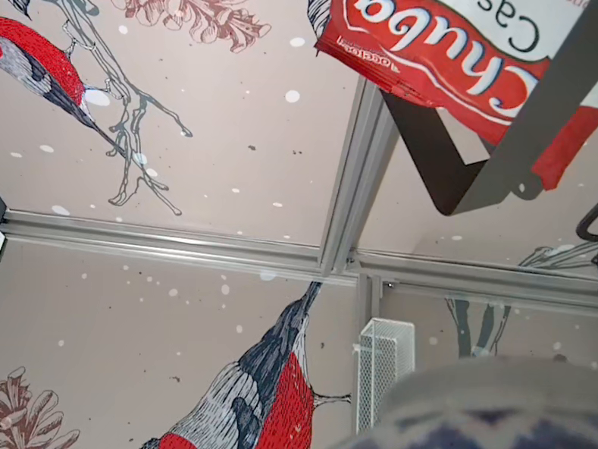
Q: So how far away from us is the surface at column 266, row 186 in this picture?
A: 672 millimetres, roughly.
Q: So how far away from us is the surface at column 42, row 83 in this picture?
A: 535 millimetres, roughly.
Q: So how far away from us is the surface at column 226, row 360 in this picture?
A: 751 millimetres, roughly.
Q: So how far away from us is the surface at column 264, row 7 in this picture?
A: 439 millimetres, roughly.
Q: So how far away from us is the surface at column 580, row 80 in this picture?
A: 254 millimetres, roughly.
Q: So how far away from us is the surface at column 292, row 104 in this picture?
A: 542 millimetres, roughly.
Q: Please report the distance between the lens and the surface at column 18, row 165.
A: Looks like 678 millimetres.
